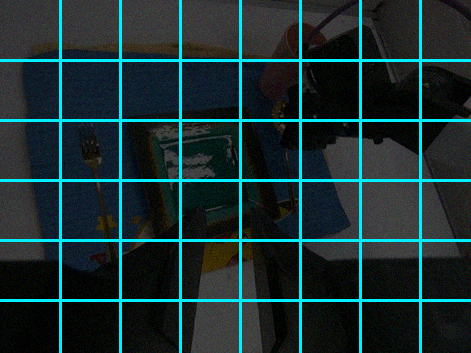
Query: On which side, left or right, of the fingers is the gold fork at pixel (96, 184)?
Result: Left for the gold fork at pixel (96, 184).
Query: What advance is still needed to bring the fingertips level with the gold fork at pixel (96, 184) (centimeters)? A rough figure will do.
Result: About 17 centimetres along the axis.
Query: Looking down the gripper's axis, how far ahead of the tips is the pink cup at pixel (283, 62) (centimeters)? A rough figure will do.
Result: Still 36 centimetres.
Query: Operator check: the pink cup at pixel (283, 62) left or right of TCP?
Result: The answer is right.
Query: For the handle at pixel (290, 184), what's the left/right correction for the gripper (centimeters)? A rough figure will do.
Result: About 10 centimetres to the right.
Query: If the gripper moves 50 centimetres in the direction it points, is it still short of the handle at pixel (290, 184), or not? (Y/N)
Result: N
